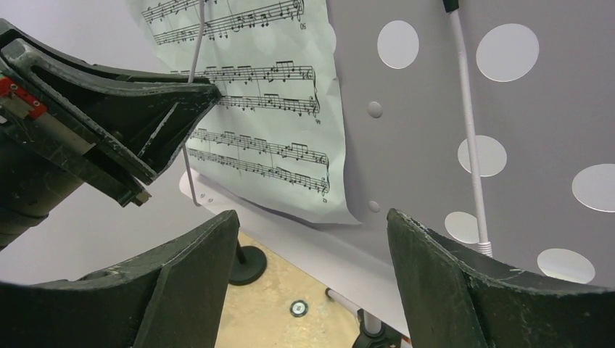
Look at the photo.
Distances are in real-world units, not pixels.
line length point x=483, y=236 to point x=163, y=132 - 20.4cm
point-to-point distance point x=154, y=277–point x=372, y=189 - 13.7cm
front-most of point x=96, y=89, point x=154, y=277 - Point x=154, y=277
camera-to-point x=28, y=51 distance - 13.6cm
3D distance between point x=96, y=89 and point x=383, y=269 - 20.1cm
